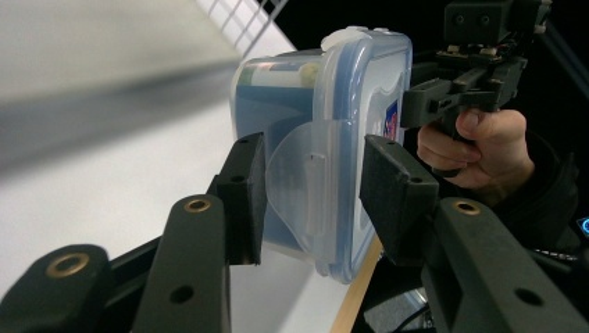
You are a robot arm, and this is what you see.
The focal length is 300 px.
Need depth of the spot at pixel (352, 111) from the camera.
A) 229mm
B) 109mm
B
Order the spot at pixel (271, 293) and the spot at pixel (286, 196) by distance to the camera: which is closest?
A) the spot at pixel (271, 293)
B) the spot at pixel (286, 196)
B
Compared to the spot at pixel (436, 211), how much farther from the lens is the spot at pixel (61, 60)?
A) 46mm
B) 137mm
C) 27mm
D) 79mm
B
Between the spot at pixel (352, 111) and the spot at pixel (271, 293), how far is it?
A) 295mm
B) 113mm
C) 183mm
C
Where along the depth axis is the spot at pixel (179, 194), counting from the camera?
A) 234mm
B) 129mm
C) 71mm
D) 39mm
A
